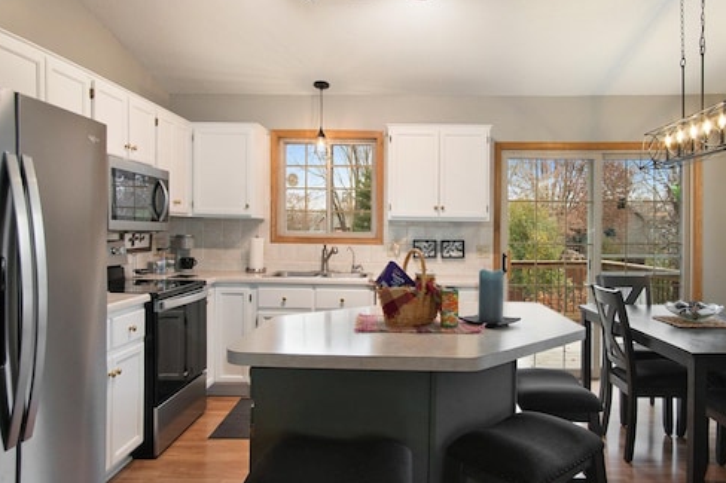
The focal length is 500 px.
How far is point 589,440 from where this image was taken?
1.54 metres

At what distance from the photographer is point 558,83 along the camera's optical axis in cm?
411

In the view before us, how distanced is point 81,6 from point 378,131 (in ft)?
7.69

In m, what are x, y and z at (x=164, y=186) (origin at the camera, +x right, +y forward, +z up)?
(-1.41, 3.69, 0.40)

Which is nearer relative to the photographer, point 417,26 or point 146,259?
point 417,26

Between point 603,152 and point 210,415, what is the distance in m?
3.84

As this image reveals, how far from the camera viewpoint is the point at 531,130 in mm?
4314

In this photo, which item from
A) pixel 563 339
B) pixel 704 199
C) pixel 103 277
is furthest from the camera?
pixel 704 199

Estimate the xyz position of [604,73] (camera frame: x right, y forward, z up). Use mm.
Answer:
(2012, 3906, 1398)

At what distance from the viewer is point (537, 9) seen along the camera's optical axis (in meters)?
3.19

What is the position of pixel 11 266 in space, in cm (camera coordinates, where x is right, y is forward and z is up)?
(-112, 171, -8)

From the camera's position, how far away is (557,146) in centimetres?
429

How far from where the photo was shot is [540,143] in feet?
14.1

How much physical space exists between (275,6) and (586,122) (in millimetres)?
2796

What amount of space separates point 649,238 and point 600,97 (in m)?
1.34

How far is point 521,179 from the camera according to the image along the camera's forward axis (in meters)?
4.38

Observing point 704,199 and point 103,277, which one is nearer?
point 103,277

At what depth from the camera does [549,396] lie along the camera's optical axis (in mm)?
2160

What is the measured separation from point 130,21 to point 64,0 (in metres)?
0.42

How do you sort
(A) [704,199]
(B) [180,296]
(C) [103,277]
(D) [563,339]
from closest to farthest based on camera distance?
(D) [563,339]
(C) [103,277]
(B) [180,296]
(A) [704,199]

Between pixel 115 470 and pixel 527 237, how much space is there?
3.43 m

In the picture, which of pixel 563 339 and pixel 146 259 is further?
pixel 146 259

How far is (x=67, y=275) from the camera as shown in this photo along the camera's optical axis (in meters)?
2.01
